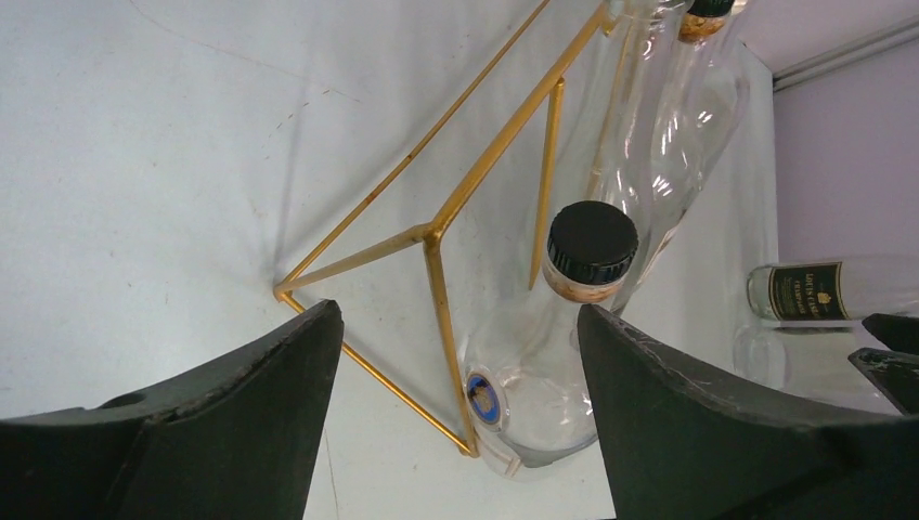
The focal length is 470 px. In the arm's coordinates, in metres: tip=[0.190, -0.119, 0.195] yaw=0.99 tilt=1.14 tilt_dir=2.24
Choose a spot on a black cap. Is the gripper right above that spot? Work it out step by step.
Black cap: at (591, 241)
Going straight down, the gripper lands at: (295, 326)
Error right in the picture ≈ 0.035 m
Error up in the picture ≈ 0.024 m
Picture right, in the arm's axes = (cos(yaw), sin(yaw)) = (cos(0.99), sin(0.99)) = (0.549, 0.836)
Picture up, in the arm's axes = (-sin(yaw), cos(yaw)) = (-0.836, 0.549)
Move = error right × picture right + error up × picture up = 0.035 × (0.549, 0.836) + 0.024 × (-0.836, 0.549) = (-0.001, 0.042) m
Target = tip + move = (0.190, -0.119) + (-0.001, 0.042) = (0.189, -0.077) m
Distance to move = √((-0.001)² + 0.042²) = 0.042 m
Lined up (within 0.02 m)? 0.042 ≥ 0.02, so no
